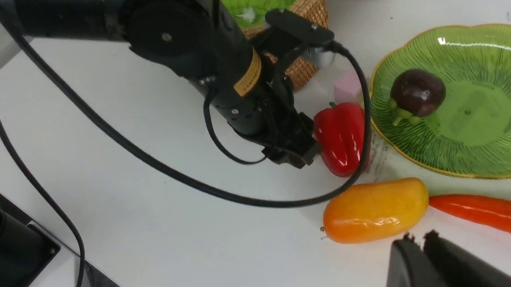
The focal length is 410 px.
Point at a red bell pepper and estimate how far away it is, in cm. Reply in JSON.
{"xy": [338, 121], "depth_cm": 49.3}
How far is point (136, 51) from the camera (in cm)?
27.2
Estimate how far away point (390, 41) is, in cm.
63.3
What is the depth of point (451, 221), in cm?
46.1
